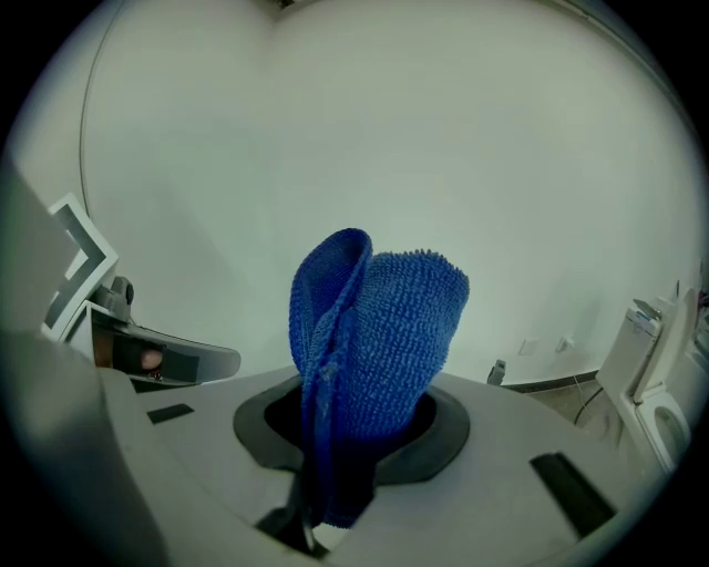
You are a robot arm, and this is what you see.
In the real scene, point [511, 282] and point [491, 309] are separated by 0.134 m, point to point.
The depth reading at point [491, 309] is 0.569 m.
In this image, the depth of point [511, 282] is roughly 0.521 m.
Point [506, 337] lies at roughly 0.593 m from the camera.
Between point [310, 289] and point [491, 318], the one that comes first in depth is point [310, 289].
